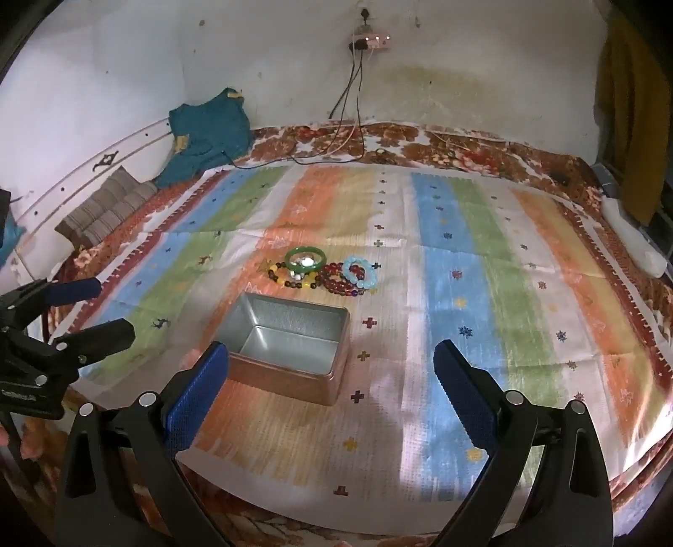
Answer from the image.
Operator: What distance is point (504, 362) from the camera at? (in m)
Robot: Maybe 0.280 m.
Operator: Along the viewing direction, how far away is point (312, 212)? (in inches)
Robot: Approximately 22.3 in.
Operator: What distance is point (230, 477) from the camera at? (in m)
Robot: 0.169 m, roughly.
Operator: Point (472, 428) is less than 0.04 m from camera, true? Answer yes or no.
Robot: No.
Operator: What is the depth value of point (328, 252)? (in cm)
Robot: Roughly 46.4 cm.
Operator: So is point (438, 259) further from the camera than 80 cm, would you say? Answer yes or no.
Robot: No.
